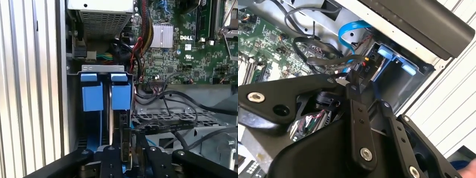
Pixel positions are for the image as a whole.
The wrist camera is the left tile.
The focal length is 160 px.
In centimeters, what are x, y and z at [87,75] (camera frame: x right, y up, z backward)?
(-3.2, 1.4, -16.1)

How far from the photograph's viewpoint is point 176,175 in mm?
79

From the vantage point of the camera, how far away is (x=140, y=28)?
29.7 cm

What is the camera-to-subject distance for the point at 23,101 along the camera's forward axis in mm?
299

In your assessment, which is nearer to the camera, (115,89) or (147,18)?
(115,89)

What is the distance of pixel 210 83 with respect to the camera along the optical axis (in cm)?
34.1

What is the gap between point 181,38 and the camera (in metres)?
0.316

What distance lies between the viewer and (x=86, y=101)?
166 millimetres

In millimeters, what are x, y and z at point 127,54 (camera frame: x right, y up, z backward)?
(13, 55, -260)

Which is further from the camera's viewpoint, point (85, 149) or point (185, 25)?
point (185, 25)

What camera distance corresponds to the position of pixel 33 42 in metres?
0.295

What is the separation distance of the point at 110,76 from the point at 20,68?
215 mm

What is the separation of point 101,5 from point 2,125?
0.290 meters

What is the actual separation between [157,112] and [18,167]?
11.79 inches

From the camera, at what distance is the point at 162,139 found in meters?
0.249

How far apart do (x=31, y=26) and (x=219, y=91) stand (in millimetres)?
408

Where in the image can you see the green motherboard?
(181, 50)

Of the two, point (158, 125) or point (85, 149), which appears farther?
point (158, 125)
